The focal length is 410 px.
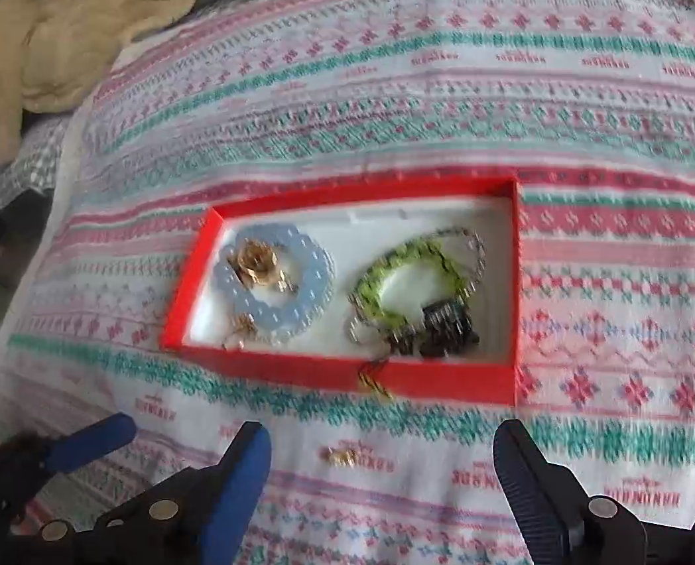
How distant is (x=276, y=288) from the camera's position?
220 mm

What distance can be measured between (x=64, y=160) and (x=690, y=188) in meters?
0.892

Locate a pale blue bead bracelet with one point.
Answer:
(309, 280)

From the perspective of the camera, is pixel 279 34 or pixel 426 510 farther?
pixel 279 34

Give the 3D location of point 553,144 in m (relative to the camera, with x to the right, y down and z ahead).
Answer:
(0.127, -0.090, 0.224)

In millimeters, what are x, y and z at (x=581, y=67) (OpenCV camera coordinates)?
(181, -179, 257)

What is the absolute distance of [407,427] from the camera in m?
0.191

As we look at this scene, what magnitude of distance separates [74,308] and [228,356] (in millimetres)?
232

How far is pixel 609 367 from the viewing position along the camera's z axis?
165 millimetres

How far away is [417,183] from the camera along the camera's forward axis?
19.6cm

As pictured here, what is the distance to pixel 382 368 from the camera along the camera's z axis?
159mm

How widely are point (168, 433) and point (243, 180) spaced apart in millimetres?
194

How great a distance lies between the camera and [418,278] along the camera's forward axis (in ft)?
0.629

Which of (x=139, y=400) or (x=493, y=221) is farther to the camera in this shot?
(x=139, y=400)

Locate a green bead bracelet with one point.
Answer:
[381, 280]

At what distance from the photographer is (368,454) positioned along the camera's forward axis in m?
0.194

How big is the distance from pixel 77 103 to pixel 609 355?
1.053 meters

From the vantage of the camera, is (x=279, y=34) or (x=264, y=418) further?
(x=279, y=34)

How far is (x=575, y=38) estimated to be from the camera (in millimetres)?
263

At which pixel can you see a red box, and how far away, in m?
(341, 370), 0.174 m
